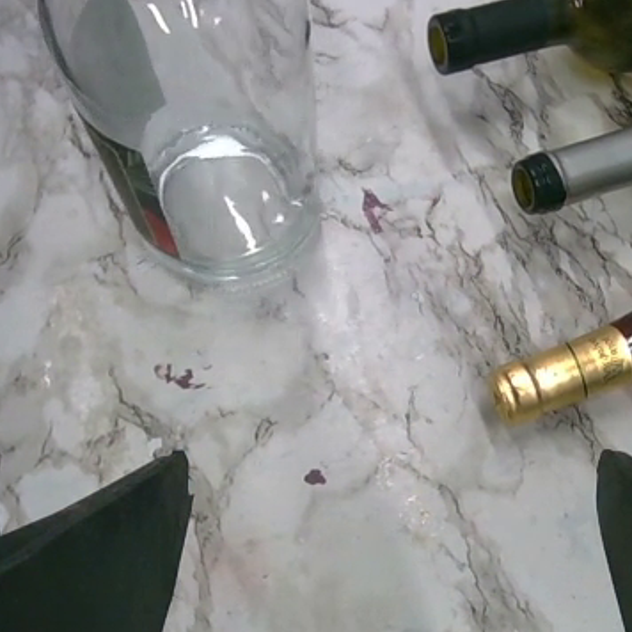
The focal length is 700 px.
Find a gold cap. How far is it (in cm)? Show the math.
Position in the image: (551, 380)
Opposite edges: (493, 402), (629, 350)
Size in pixels = sqrt((629 - 493)**2 + (402 - 350)**2) = 146 px
True size ~ 6.6 cm
Depth = focal length * true size / size in pixels = 700 * 6.6 / 146 = 31.6 cm
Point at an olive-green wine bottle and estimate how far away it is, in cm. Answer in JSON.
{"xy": [631, 11], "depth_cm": 35.4}
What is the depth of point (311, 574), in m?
0.312
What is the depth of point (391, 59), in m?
0.407
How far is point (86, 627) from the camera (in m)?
0.103
